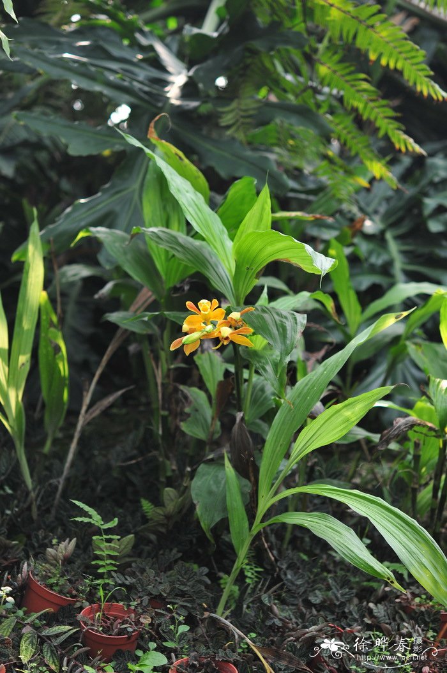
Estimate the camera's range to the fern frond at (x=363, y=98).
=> 214.5 cm.
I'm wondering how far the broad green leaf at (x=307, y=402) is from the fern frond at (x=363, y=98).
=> 98.9 cm.
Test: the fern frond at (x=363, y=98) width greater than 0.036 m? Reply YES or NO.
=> YES.
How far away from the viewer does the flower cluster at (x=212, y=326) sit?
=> 134.6 cm.
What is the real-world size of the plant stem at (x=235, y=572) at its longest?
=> 15.3 cm.
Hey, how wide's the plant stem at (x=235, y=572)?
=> 1.2 cm.
